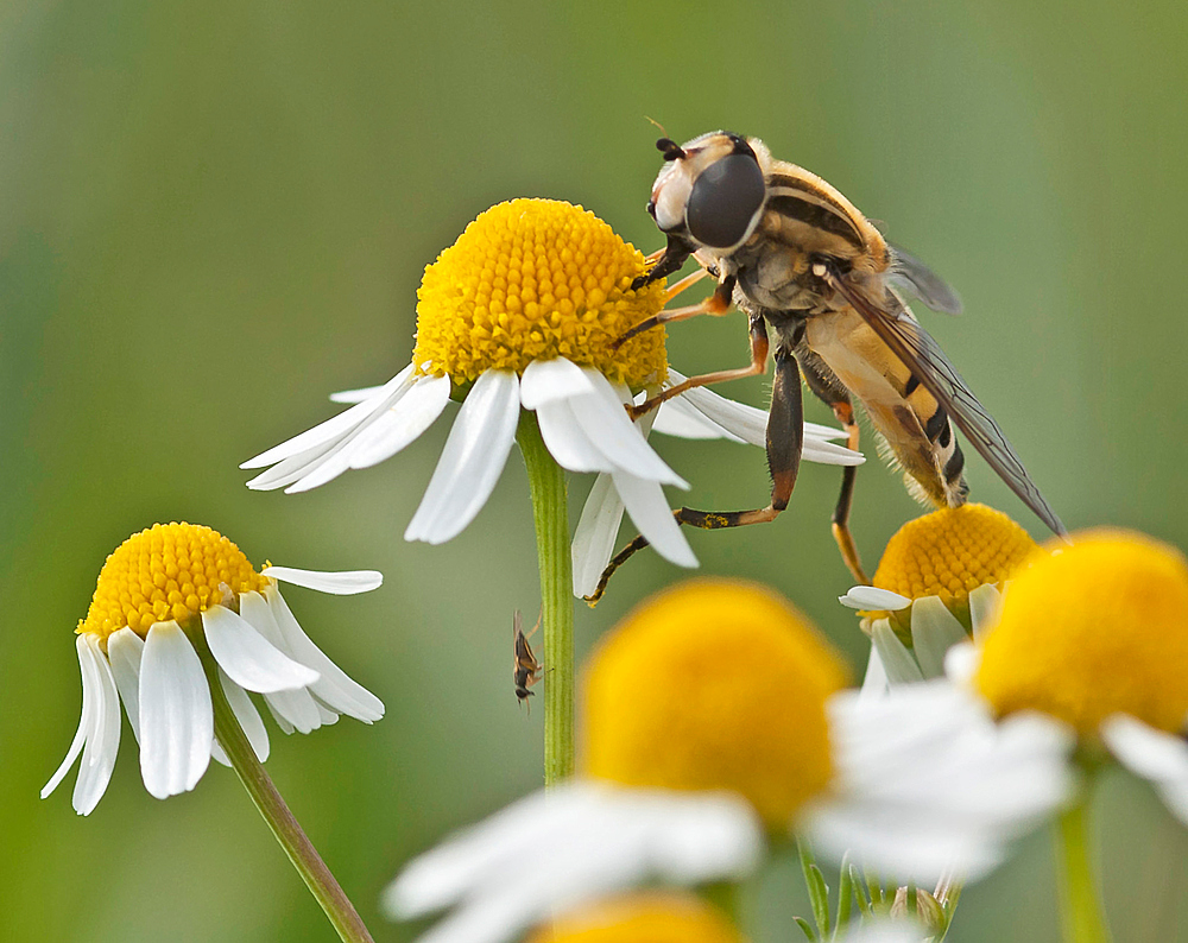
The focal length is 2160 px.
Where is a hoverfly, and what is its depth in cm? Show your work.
Location: (820, 327)
Edges: (667, 138), (1059, 533)
Apparent size = sqrt((1059 - 667)**2 + (533 - 138)**2) = 556 px
Physical size ~ 1.6 cm
Distance = focal length * physical size / apparent size = 2160 * 1.6 / 556 = 6.2 cm
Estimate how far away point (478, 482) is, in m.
0.047
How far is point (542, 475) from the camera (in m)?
0.050
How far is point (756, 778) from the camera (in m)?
0.034
